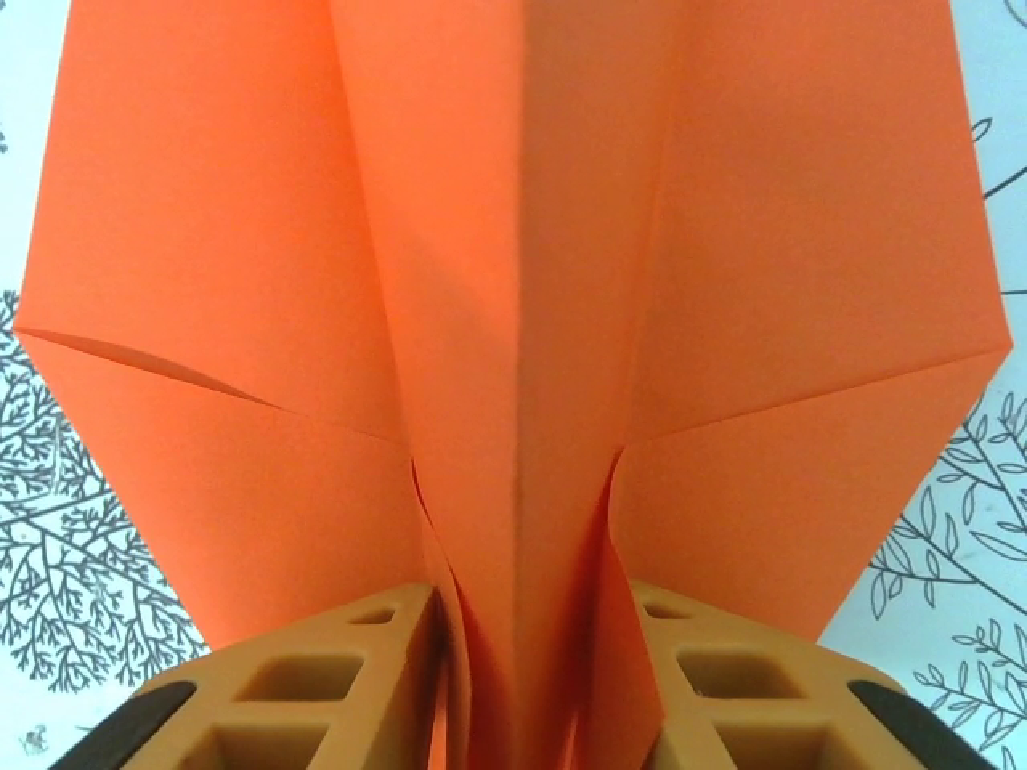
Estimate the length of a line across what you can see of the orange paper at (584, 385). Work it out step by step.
Actual size ~ 12.6 cm
Edge pixels: (52, 385), (982, 385)
Apparent size = 982 - 52 = 930 px
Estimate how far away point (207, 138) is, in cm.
8.2
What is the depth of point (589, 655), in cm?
8.7
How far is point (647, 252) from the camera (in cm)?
8.2
